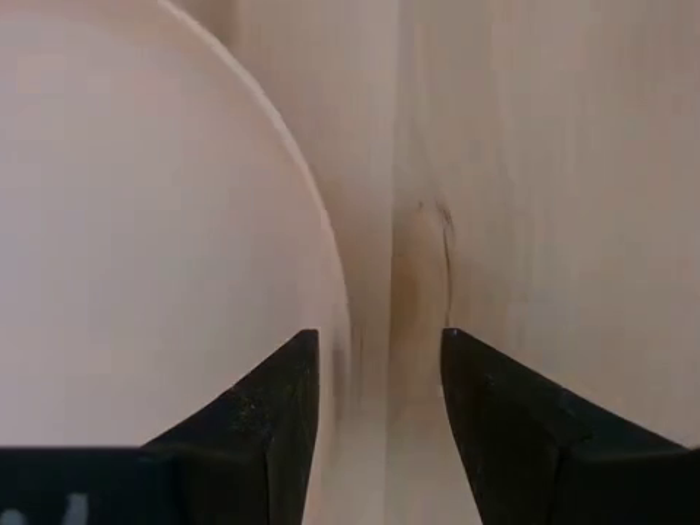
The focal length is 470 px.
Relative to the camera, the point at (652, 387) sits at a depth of 4.7 inches.
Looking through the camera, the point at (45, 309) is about 4.9 inches away.
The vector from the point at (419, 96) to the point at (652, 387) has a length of 3.7 inches.
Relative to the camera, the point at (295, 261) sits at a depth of 4.7 inches.
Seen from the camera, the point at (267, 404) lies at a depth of 2.8 inches.
